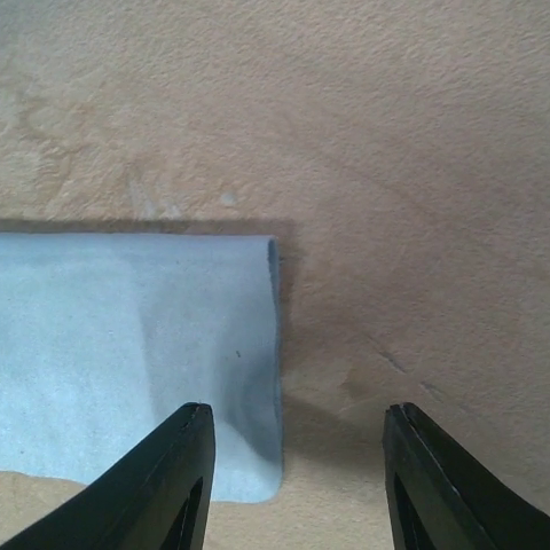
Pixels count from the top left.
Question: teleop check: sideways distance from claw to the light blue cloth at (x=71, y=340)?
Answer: 5.6 centimetres to the left.

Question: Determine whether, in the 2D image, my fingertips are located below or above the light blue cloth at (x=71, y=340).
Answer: Below.

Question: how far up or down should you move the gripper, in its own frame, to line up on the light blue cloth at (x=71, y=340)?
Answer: 0.9 centimetres up.

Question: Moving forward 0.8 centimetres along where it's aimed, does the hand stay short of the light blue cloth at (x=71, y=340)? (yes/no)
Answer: Yes.

